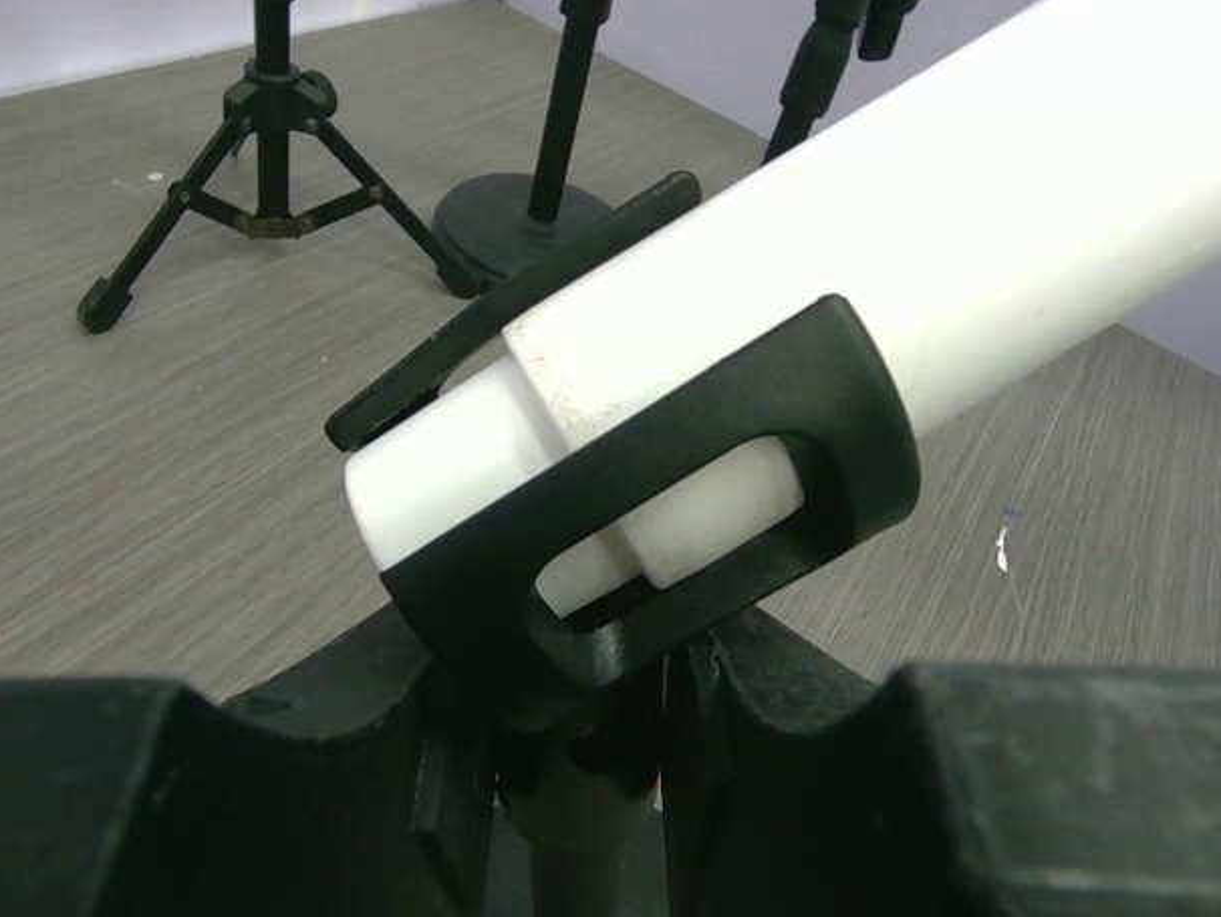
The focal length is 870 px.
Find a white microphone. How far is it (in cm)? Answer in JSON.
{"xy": [1217, 79], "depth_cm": 7.3}
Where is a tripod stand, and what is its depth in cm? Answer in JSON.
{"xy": [281, 101], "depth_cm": 36.3}
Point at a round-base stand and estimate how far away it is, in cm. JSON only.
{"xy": [488, 232], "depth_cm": 44.7}
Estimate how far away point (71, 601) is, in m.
0.27
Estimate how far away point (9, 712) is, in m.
0.03
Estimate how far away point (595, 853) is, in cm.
11.5
